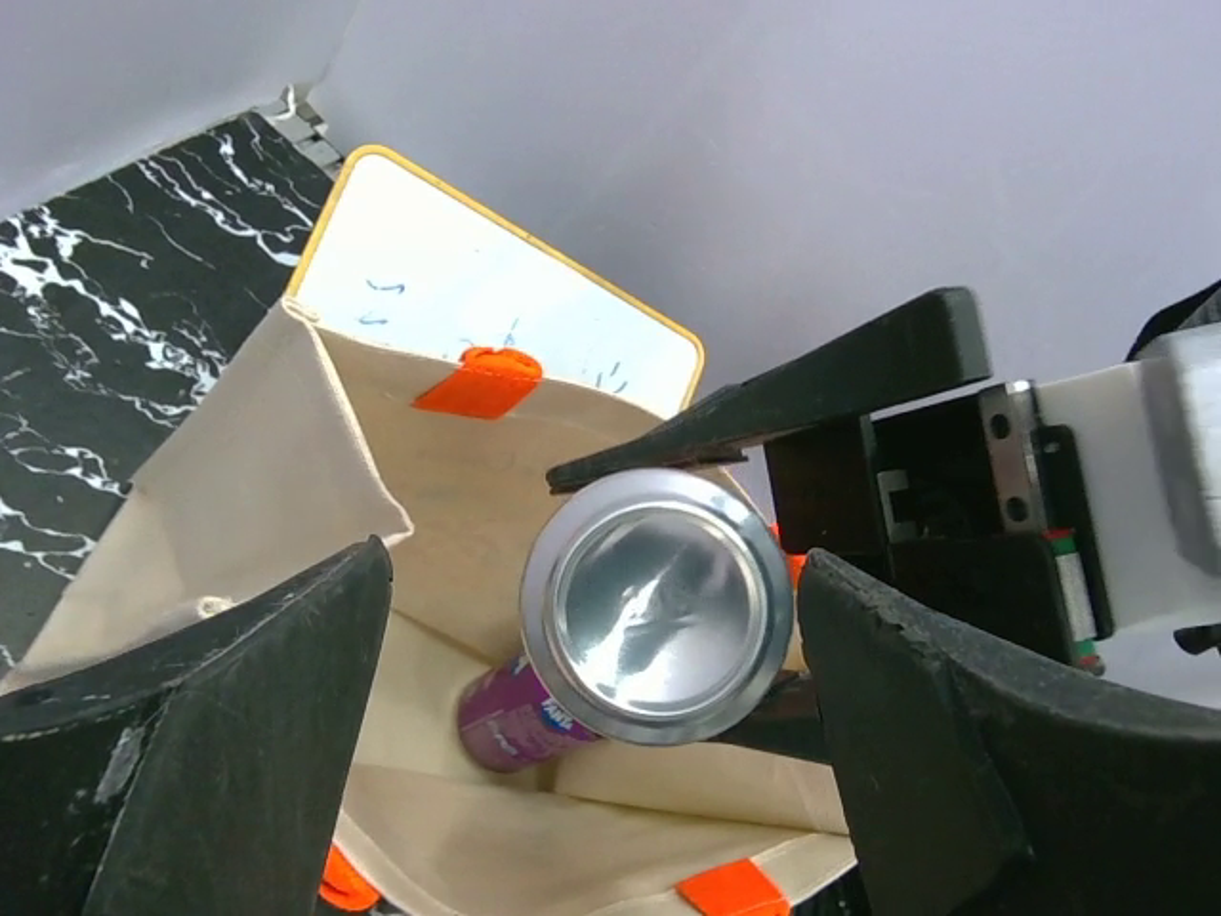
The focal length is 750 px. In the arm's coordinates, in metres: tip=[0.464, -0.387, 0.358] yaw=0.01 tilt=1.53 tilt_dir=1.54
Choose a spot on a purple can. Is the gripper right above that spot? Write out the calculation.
Purple can: pixel (516, 726)
Spot straight below the gripper: (168, 823)
Error right in the picture ≈ 0.154 m
Error up in the picture ≈ 0.062 m
Picture right, in the arm's axes = (cos(yaw), sin(yaw)) = (cos(0.01), sin(0.01)) = (1.000, 0.010)
Picture up, in the arm's axes = (-sin(yaw), cos(yaw)) = (-0.010, 1.000)
Move = error right · picture right + error up · picture up = 0.154 · (1.000, 0.010) + 0.062 · (-0.010, 1.000) = (0.153, 0.064) m
Target = tip + move = (0.464, -0.387) + (0.153, 0.064) = (0.617, -0.323) m
Distance to move = √(0.153² + 0.064²) = 0.166 m
Lined up (within 0.02 m)? 0.166 ≥ 0.02, so no
